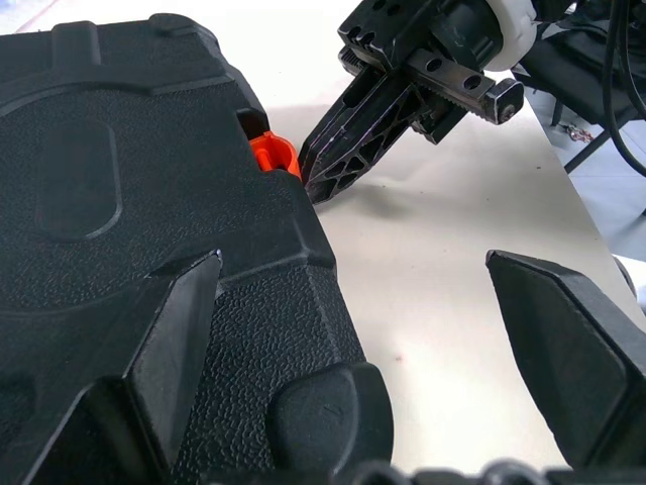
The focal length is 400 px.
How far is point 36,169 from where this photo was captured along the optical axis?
133mm

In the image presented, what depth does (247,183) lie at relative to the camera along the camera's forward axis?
12.9 centimetres

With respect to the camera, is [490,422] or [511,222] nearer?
[490,422]

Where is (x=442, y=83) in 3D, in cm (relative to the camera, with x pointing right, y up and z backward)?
(4.5, 5.9, -14.5)

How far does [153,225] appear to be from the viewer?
12.0 cm

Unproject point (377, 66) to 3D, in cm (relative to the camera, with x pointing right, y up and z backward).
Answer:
(2.4, 7.7, -17.0)

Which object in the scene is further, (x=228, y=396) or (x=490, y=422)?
(x=490, y=422)

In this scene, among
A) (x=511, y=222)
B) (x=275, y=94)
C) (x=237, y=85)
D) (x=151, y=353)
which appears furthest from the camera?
(x=275, y=94)

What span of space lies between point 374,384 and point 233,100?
0.387ft

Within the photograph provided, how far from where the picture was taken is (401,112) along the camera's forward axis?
17.7 cm

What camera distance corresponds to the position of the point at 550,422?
7.9 centimetres

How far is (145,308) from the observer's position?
0.227ft

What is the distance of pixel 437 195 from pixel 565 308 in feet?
0.468

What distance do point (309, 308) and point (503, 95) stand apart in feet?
0.313

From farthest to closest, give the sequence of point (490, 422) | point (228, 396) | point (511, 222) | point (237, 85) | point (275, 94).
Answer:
point (275, 94)
point (511, 222)
point (237, 85)
point (490, 422)
point (228, 396)

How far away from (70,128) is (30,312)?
7.8cm

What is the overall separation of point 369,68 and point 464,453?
0.156m

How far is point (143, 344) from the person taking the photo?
0.206 ft

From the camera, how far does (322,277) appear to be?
4.38 inches

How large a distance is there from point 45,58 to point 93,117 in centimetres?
5.4

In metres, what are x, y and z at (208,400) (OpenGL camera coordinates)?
(-0.026, -0.036, -0.092)

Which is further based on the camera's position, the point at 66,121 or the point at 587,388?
the point at 66,121

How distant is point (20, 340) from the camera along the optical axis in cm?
9.7
